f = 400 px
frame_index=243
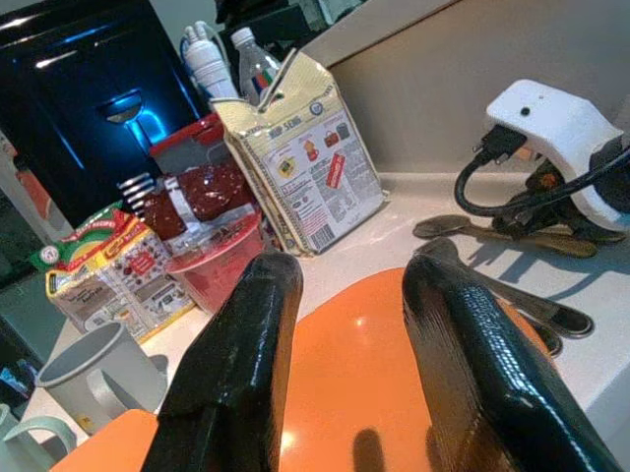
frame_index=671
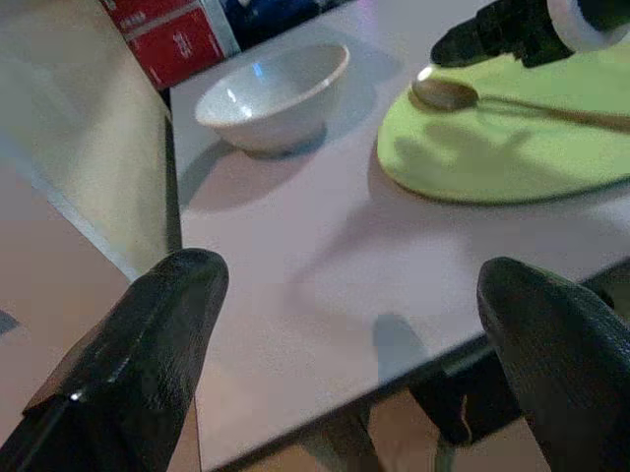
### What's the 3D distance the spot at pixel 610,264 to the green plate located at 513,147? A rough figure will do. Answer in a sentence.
The spot at pixel 610,264 and the green plate located at 513,147 are 11 centimetres apart.

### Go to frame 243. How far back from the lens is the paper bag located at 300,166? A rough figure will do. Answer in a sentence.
The image puts the paper bag located at 300,166 at a depth of 48 centimetres.

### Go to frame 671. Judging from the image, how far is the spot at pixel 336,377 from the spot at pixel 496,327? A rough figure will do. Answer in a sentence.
The Euclidean distance from the spot at pixel 336,377 to the spot at pixel 496,327 measures 13 centimetres.

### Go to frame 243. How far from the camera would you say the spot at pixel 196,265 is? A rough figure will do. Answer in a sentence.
Seen from the camera, the spot at pixel 196,265 lies at a depth of 43 centimetres.

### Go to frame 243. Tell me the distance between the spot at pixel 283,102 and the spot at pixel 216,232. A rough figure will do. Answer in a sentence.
The segment joining the spot at pixel 283,102 and the spot at pixel 216,232 has a length of 19 centimetres.

